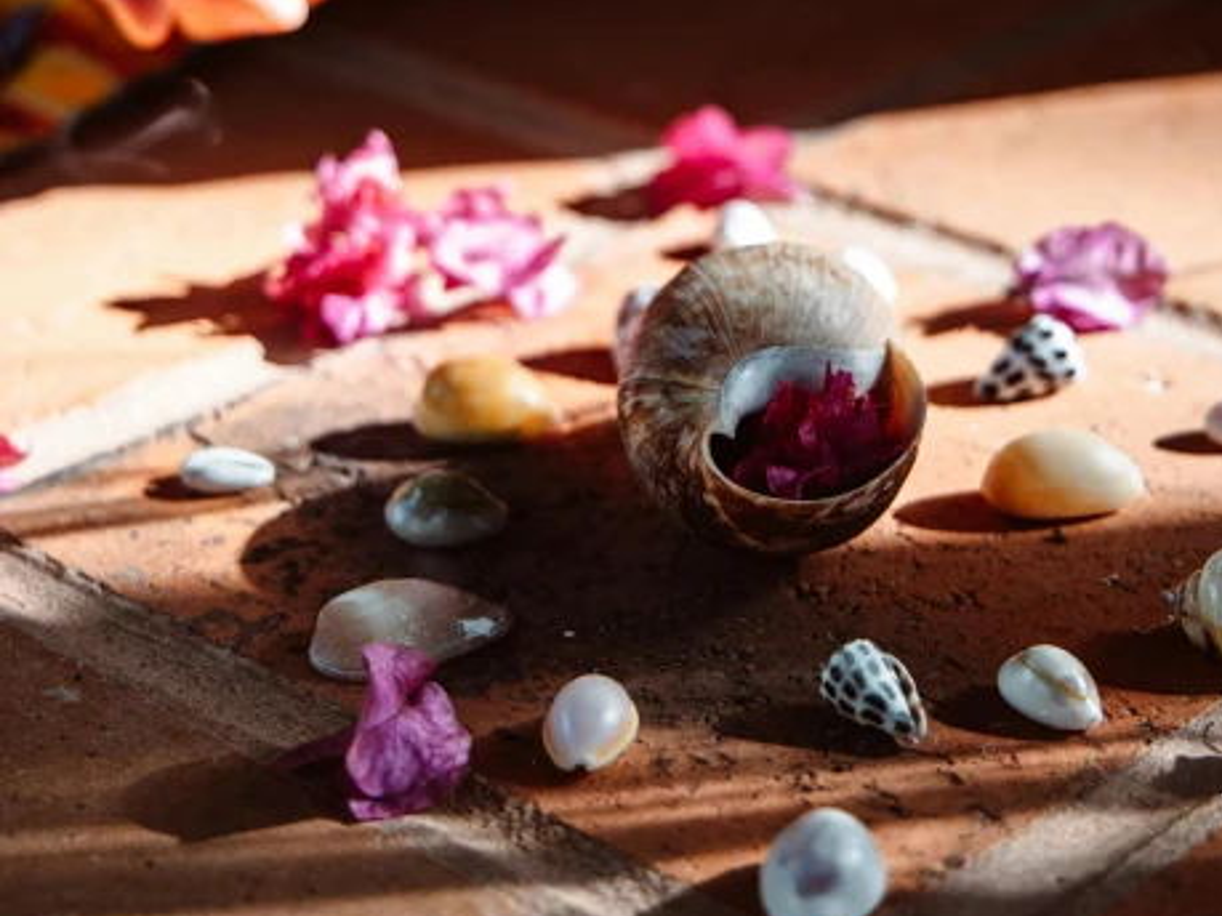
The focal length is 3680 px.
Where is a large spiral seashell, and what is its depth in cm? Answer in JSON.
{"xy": [738, 379], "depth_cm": 57.3}
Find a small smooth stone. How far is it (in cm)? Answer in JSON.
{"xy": [403, 624], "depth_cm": 56.5}
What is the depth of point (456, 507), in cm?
59.7
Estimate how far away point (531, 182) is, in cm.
75.0
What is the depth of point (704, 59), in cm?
82.5
